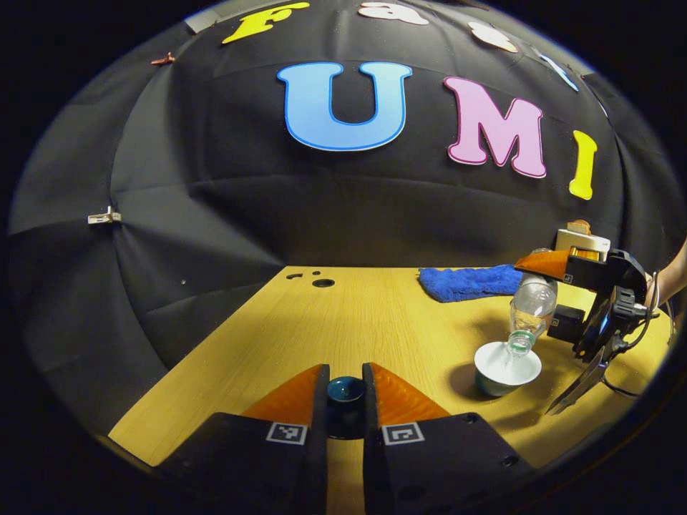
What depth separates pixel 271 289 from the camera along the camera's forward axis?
1.731 ft

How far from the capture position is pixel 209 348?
272 mm

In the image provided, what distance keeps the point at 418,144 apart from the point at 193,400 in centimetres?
67.5

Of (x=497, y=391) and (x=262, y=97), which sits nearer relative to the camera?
(x=497, y=391)

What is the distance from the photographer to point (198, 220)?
546mm

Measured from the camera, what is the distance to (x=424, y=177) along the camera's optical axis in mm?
508

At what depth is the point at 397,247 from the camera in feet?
1.97

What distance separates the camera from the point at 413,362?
258 millimetres

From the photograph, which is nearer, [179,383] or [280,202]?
[179,383]

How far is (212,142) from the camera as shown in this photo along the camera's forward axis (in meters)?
0.47

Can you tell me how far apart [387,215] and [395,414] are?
535 millimetres

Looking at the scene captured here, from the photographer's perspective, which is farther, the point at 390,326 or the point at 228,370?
the point at 390,326

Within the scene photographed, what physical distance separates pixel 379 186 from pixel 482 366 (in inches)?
18.78

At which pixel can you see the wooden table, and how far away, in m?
[355,315], 0.400 m

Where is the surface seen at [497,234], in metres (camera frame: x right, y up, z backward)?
(0.450, 0.080, -0.558)

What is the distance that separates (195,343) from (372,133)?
2.659 feet

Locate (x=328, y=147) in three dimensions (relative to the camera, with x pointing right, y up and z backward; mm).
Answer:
(-33, 290, -477)

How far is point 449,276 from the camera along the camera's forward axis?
50.9 cm

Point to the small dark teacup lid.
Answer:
(345, 390)
